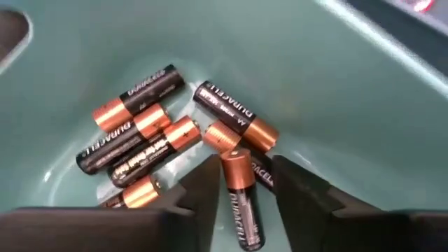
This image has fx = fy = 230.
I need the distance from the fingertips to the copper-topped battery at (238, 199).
16 millimetres
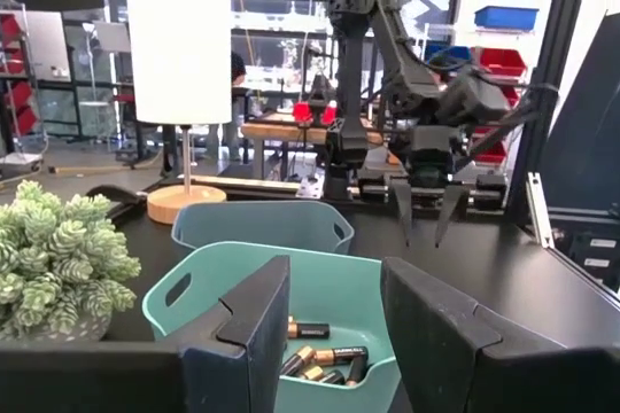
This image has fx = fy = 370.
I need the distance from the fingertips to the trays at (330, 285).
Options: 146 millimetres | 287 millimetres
287 millimetres
